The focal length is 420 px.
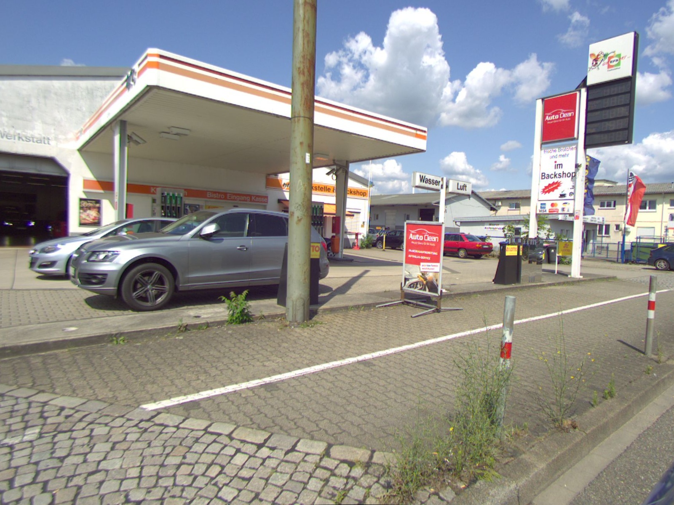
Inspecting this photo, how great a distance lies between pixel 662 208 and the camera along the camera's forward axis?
47.8 m

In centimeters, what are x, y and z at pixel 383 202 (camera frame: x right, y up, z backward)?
(667, 688, -5893)

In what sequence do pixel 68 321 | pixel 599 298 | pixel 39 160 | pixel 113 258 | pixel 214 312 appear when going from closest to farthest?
pixel 68 321, pixel 214 312, pixel 113 258, pixel 599 298, pixel 39 160

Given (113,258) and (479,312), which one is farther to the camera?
(479,312)

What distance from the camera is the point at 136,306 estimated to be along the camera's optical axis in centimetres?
647

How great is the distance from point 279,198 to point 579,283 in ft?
55.5

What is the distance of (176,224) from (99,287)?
7.40ft

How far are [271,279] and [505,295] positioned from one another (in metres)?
5.16

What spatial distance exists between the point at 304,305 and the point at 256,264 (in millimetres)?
2088

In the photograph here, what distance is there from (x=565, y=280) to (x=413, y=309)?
290 inches

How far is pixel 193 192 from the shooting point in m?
21.8

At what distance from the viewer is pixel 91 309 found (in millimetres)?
6551

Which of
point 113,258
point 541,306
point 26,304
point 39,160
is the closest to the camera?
point 113,258

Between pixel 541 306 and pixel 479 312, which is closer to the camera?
pixel 479 312

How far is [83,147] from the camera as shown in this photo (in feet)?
61.6

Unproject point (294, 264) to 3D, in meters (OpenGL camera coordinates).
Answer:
(-0.58, -0.16, -5.86)

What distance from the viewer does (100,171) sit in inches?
763

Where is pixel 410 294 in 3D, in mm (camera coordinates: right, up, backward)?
(1465, -798, -8163)

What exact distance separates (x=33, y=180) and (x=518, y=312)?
4122cm

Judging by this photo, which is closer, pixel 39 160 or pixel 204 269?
pixel 204 269

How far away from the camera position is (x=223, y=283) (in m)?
7.28

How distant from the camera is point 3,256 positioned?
1473 cm

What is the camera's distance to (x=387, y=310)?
6.94m
